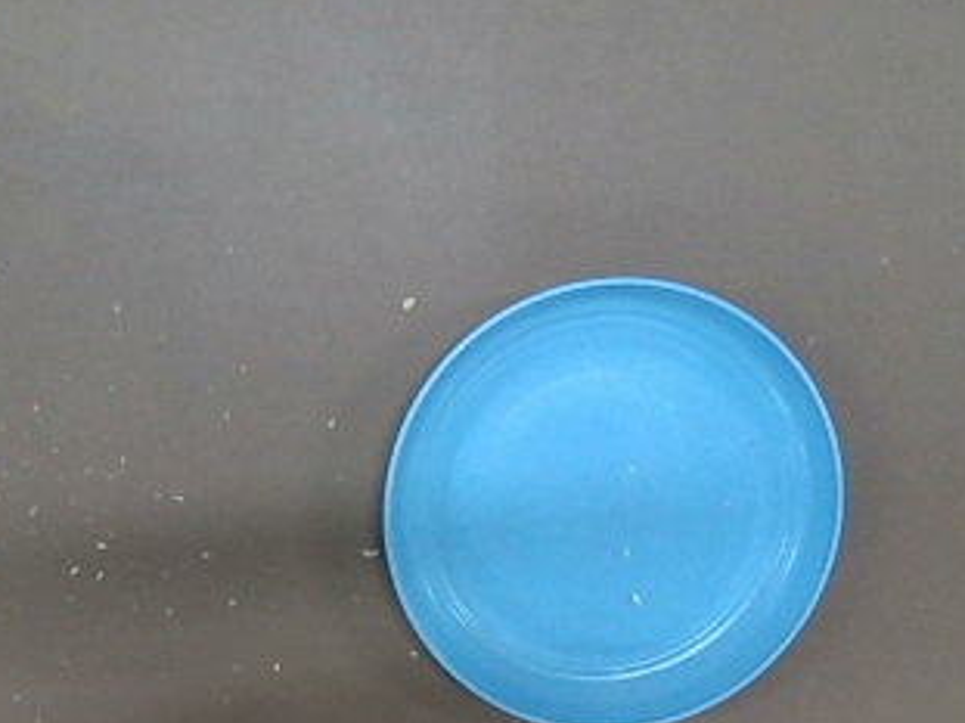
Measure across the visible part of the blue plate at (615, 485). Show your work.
Physical size ~ 19.7 cm
Edges: (386, 505), (842, 505)
Size in the image = 842 - 386 = 456 px
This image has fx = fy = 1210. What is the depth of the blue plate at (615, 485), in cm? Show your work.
Depth = focal length * physical size / size in the image = 1210 * 19.7 / 456 = 52.3 cm
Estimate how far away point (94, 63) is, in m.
0.494
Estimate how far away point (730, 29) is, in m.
0.497
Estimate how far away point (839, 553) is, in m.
0.545
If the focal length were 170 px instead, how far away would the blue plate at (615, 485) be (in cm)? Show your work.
Depth = focal length * physical size / size in the image = 170 * 19.7 / 456 = 7.3 cm
